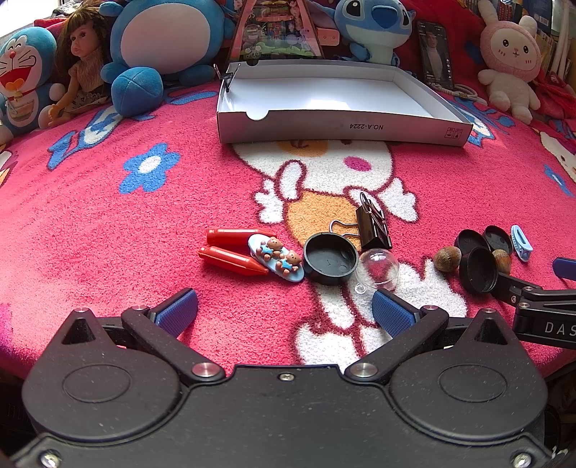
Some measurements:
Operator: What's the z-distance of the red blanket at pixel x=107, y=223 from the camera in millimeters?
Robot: 185 mm.
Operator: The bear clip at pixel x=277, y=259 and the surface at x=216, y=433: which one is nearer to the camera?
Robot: The surface at x=216, y=433.
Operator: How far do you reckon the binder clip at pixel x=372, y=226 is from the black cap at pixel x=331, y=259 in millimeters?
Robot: 36 mm.
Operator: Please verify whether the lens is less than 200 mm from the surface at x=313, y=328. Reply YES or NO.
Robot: YES.
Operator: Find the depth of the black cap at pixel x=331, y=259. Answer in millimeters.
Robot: 163 mm.
